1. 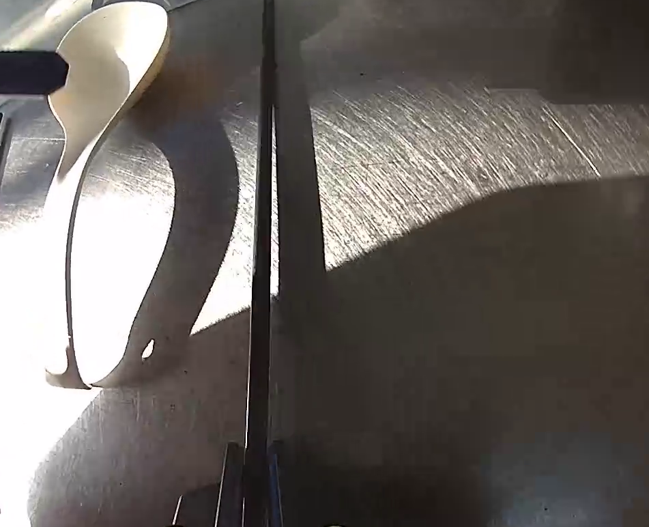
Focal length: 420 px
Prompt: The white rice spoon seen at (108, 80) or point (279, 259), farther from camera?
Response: The white rice spoon seen at (108, 80) is the more distant one.

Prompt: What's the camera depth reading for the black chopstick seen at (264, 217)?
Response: Roughly 172 mm from the viewpoint.

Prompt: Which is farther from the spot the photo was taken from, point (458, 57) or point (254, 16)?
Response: Probably point (254, 16).

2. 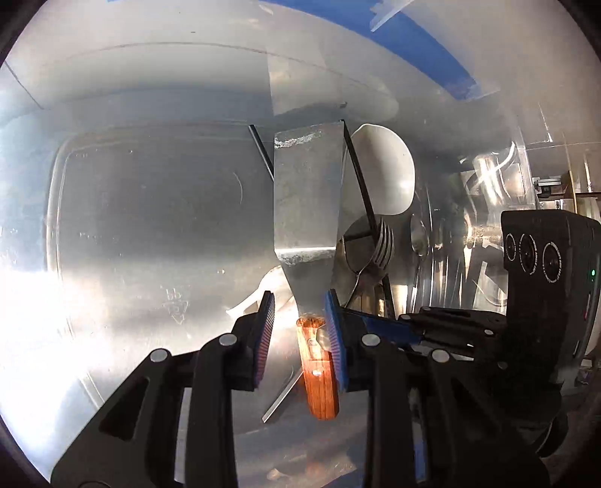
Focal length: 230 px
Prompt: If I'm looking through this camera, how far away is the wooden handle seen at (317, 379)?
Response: The depth is 119 mm.

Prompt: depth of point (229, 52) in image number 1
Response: Somewhere near 209 mm.

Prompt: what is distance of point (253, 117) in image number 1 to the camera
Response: Estimated at 190 mm.

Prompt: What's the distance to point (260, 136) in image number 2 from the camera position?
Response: Point (260, 136) in image number 2 sits about 146 mm away.

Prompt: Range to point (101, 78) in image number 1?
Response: It's about 212 mm away.

